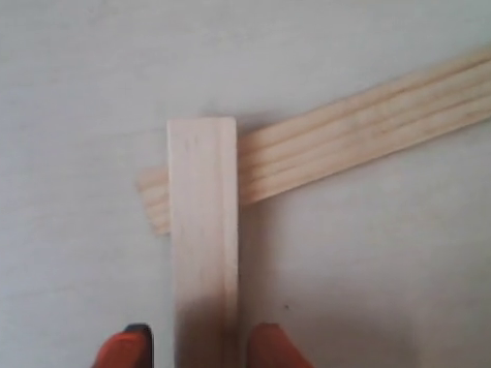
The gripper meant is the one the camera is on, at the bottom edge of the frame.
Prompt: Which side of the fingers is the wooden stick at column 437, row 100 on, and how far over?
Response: Right by 2.5 in.

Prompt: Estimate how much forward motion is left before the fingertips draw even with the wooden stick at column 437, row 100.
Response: Roughly 1.5 in.

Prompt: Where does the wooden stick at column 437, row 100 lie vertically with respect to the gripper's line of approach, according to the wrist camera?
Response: Up by 2.2 in.

